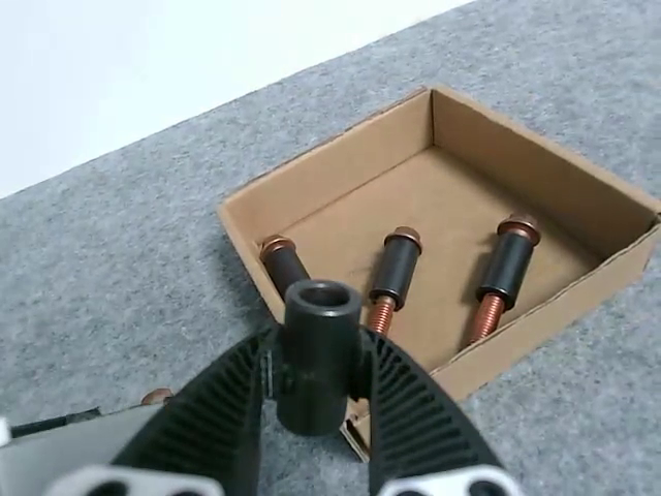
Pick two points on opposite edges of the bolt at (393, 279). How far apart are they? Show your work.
Actual span ~ 1.6 cm
Endpoints: (376, 274), (409, 285)
Apparent span = sqrt((409 - 376)**2 + (285 - 274)**2) = 35 px
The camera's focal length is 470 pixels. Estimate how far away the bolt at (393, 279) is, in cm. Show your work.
Depth = focal length * actual span / apparent span = 470 * 1.6 / 35 = 21.5 cm
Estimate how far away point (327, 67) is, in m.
0.41
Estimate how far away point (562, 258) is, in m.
0.22
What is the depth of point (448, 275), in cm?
22.8
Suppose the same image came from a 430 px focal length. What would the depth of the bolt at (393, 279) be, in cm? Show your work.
Depth = focal length * actual span / apparent span = 430 * 1.6 / 35 = 19.7 cm
